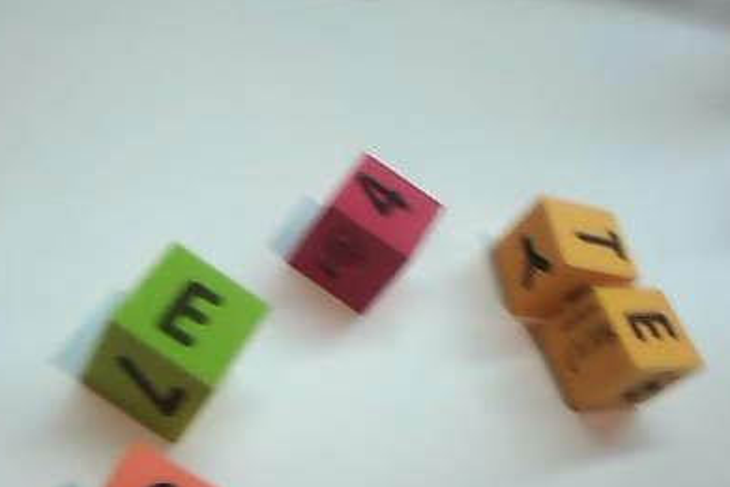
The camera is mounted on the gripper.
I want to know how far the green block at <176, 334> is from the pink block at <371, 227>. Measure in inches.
Around 4.9 inches.
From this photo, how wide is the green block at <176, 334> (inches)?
Maybe 1.8 inches.
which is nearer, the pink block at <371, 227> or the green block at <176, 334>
Pretty sure it's the green block.
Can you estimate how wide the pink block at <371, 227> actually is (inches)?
Best guess: 1.8 inches.
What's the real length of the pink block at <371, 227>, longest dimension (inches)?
About 2.7 inches, I think.
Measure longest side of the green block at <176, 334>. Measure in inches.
Looks like 2.7 inches.
